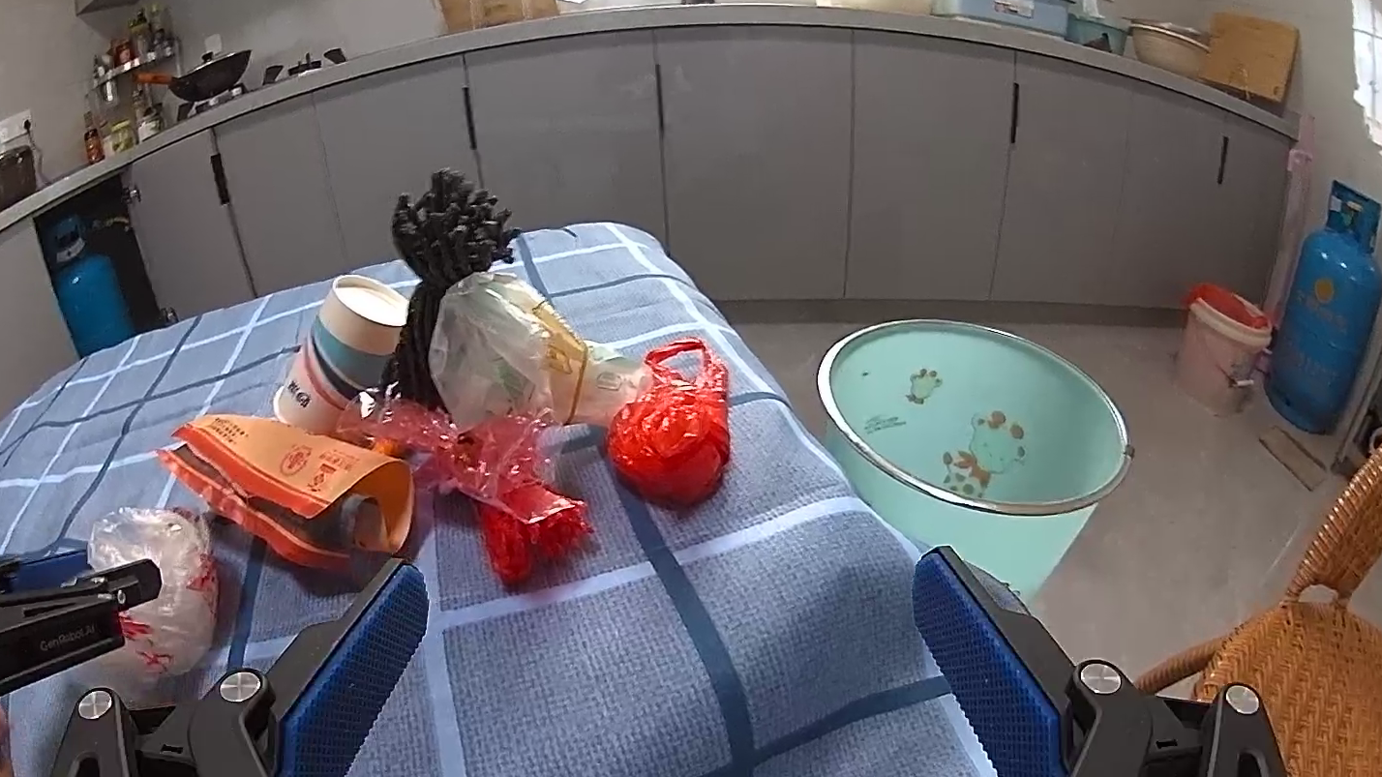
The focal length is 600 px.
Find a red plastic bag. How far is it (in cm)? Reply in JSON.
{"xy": [668, 442], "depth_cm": 25.4}
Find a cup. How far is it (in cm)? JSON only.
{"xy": [356, 329], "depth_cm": 28.0}
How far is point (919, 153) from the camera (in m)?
1.191
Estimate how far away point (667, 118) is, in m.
1.195
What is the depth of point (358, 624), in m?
0.086
